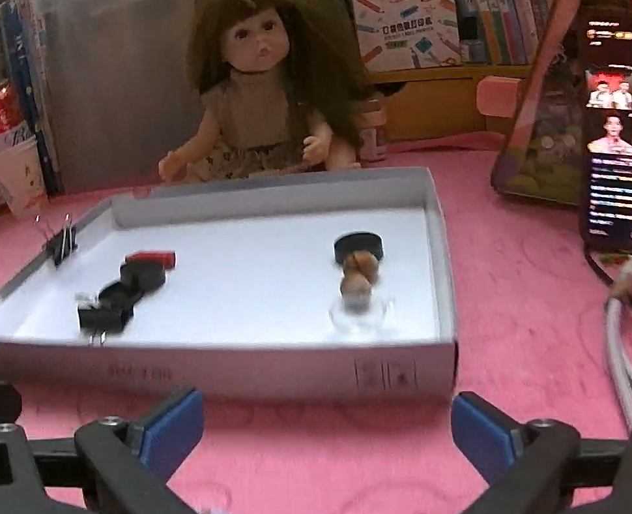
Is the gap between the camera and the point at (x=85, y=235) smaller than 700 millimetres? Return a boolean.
True

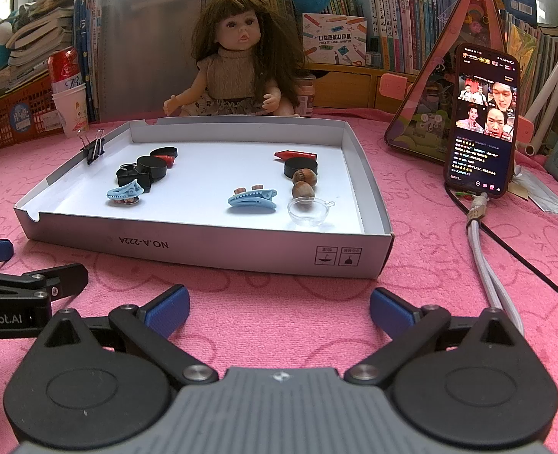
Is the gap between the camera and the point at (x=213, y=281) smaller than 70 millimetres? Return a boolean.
False

